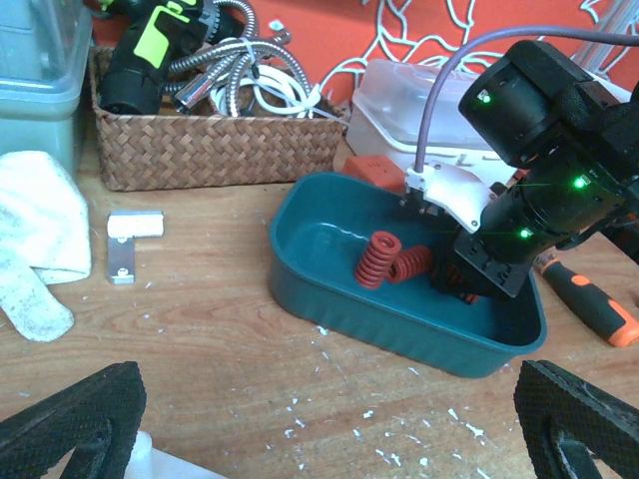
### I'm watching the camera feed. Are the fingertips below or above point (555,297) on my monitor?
In the photo, the fingertips are below point (555,297).

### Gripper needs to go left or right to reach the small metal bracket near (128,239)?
Left, no doubt.

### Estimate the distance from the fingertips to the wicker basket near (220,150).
About 0.353 meters from the wicker basket near (220,150).

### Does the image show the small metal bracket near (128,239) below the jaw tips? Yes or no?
No.

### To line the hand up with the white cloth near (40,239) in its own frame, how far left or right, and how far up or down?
The gripper should go 0.217 meters left and 0.050 meters down.

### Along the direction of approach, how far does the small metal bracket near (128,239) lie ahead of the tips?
Roughly 0.237 meters ahead of the tips.

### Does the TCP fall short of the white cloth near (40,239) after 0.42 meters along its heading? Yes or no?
No.

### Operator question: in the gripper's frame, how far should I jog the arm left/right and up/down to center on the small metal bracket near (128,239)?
Go 0.178 meters left and 0.073 meters down.

